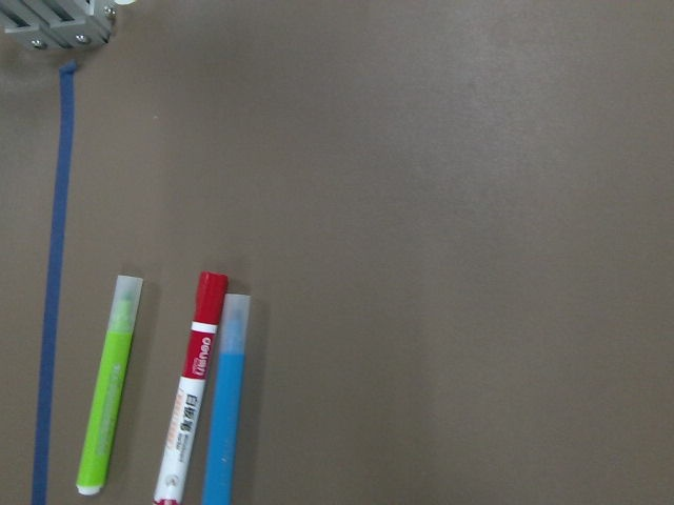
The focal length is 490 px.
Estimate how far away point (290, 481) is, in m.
0.28
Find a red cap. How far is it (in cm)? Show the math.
Position in the image: (212, 289)
Edge pixels: (205, 322), (215, 272)
Size in pixels = sqrt((215 - 205)^2 + (322 - 272)^2) = 51 px
Real size: about 3.0 cm
Depth = focal length * real size / size in pixels = 490 * 3.0 / 51 = 28.8 cm
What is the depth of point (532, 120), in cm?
29.6
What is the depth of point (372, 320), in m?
0.29
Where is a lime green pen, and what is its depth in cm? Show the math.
Position in the image: (92, 473)
Edge pixels: (95, 383), (122, 388)
Size in pixels = sqrt((122 - 95)^2 + (388 - 383)^2) = 27 px
Real size: about 1.6 cm
Depth = focal length * real size / size in pixels = 490 * 1.6 / 27 = 29.0 cm
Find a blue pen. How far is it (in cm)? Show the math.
Position in the image: (225, 400)
Edge pixels: (214, 398), (239, 401)
Size in pixels = sqrt((239 - 214)^2 + (401 - 398)^2) = 25 px
Real size: about 1.4 cm
Depth = focal length * real size / size in pixels = 490 * 1.4 / 25 = 27.4 cm
